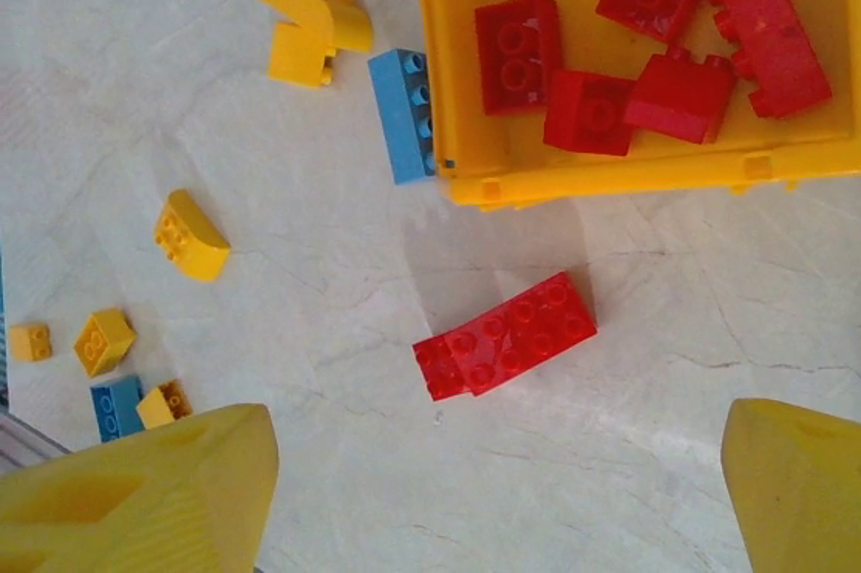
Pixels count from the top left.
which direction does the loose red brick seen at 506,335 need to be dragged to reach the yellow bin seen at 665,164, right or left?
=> right
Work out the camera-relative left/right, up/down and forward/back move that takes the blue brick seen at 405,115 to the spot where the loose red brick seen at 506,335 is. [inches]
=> right: 1.9 inches / down: 4.0 inches / back: 0.7 inches
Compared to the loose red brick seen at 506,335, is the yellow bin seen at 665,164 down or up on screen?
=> up
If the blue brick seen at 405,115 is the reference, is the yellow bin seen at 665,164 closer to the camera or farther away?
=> closer
